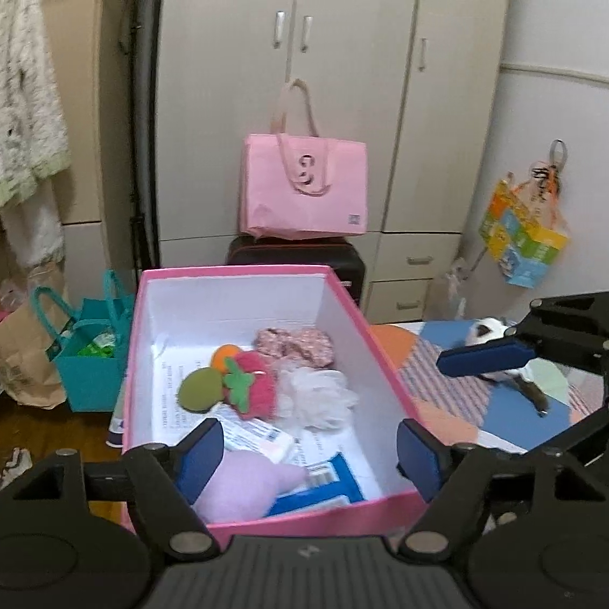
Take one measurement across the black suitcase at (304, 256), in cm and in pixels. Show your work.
True size ≈ 35.6 cm
Endpoints: (237, 236), (364, 275)
Size in the image = √((364 - 237)² + (275 - 236)²) = 133 px
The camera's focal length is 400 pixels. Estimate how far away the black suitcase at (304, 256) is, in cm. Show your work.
Depth = focal length · true size / size in the image = 400 · 35.6 / 133 = 107.1 cm
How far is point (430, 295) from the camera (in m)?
1.458
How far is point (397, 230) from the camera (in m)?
1.263
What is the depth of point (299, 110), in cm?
94.3
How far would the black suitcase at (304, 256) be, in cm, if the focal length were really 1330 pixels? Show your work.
Depth = focal length · true size / size in the image = 1330 · 35.6 / 133 = 356.0 cm
